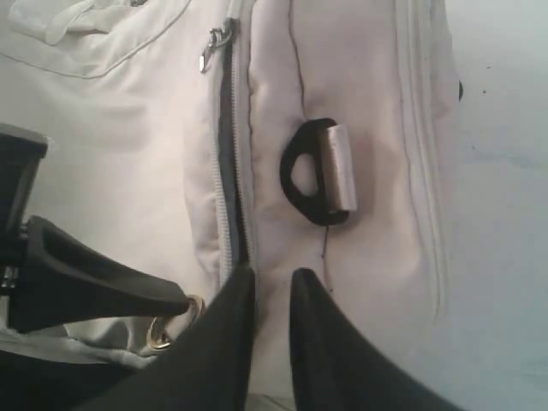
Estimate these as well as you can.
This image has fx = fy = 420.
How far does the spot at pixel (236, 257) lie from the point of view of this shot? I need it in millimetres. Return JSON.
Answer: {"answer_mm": 189}
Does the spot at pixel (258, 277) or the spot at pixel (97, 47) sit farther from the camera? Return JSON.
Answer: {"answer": "spot at pixel (97, 47)"}
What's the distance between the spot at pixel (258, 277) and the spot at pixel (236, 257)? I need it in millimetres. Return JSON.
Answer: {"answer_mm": 13}
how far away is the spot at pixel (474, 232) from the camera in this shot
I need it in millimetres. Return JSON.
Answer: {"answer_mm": 319}
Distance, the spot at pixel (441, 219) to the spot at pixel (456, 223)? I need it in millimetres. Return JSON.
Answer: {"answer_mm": 158}
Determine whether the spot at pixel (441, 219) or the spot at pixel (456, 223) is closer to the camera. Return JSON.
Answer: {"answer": "spot at pixel (441, 219)"}
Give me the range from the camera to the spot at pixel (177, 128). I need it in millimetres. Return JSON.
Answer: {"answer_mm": 300}
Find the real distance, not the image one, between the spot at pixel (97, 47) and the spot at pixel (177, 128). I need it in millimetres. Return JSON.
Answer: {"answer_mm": 135}
